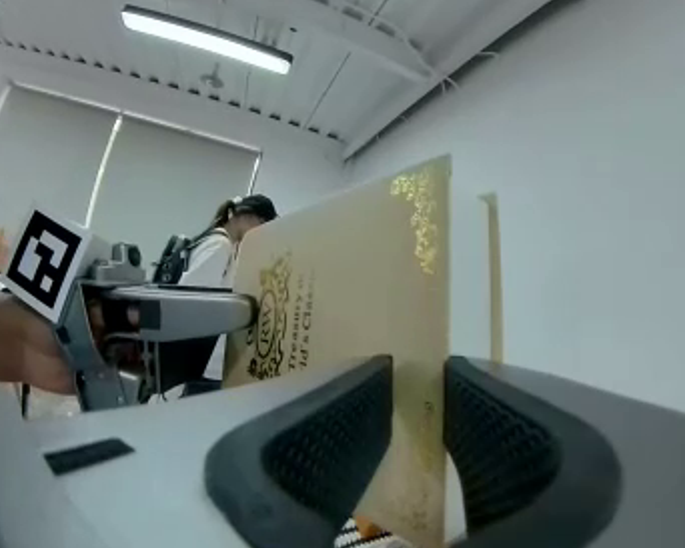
Tell me: the surface at [171, 217] or the surface at [637, 351], which is nearer the camera? Tell me briefly.
The surface at [637, 351] is closer.
Can you tell how far the surface at [637, 263] is from the camera in m? Tell me briefly.
It's about 0.67 m away.
Could you estimate how far the surface at [231, 81] is from the camera in m? Tell me briefly.
It's about 2.62 m away.
I need the actual distance from the surface at [637, 263] to the surface at [339, 127], not the on-screen one. Answer in m. Tell me briefly.
About 3.19 m.
Relative to the camera, is the surface at [585, 249] farther off than the surface at [171, 145]?
no
